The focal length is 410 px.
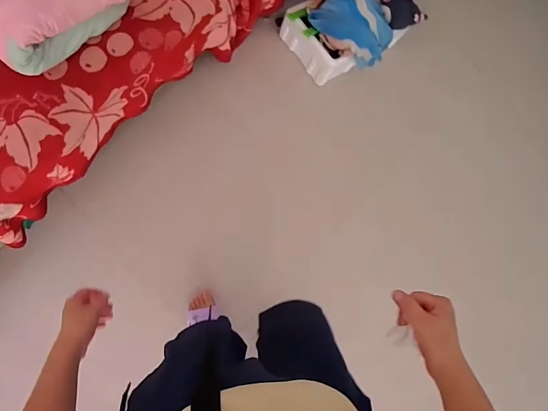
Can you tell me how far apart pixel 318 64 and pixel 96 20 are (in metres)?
0.755

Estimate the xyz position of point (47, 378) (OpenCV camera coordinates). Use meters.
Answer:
(-0.251, 0.192, 0.379)

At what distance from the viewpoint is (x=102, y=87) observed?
0.943 metres

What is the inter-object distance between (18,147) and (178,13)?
0.534 metres

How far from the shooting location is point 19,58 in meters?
0.760

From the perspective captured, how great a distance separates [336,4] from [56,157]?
0.954m

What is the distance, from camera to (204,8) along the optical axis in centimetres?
101.5

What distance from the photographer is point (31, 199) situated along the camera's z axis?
996mm

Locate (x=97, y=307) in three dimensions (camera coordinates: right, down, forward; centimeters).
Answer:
(-25.5, 14.7, 54.6)

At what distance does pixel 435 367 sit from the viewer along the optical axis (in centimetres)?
42.2

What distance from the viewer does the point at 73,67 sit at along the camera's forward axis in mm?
926

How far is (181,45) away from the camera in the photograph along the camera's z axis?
1.063 meters

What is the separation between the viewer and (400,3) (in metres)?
1.240

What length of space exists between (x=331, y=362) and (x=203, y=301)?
2.155ft

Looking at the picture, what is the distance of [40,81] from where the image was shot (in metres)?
0.896

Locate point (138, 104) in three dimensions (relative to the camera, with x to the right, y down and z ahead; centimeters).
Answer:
(-39.1, -29.7, 113.2)
